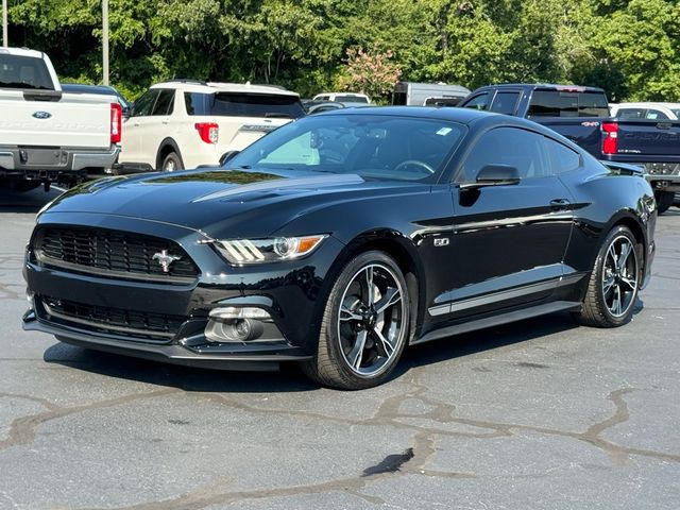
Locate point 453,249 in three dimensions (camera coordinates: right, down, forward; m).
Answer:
(0.65, -0.03, 6.62)

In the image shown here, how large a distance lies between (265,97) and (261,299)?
11.2 meters

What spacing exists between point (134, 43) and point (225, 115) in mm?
32203

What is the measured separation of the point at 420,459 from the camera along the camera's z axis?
16.1ft

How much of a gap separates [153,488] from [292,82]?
153ft

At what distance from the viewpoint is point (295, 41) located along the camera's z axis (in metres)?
46.1

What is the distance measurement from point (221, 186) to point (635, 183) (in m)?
3.73

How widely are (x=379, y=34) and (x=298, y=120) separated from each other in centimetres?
4663

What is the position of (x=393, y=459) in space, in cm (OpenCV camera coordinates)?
(23, 87, 490)

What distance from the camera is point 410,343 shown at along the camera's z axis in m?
6.45

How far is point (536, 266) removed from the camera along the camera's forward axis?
291 inches

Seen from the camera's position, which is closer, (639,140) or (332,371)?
(332,371)

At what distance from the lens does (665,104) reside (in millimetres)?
25750

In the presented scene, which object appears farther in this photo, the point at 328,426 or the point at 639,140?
the point at 639,140

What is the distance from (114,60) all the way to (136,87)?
1.41 meters

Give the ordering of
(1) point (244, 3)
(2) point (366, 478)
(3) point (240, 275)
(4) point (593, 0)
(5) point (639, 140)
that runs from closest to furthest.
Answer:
(2) point (366, 478) → (3) point (240, 275) → (5) point (639, 140) → (1) point (244, 3) → (4) point (593, 0)

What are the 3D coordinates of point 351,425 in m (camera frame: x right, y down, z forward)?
(0.05, 0.80, 5.41)

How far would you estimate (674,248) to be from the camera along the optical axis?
14.2 meters

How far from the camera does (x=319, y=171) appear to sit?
6.94 metres

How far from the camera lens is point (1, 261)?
1059 centimetres

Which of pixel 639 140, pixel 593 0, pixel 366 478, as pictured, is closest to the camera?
pixel 366 478

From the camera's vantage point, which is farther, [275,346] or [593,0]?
[593,0]

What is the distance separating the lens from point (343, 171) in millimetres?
6918
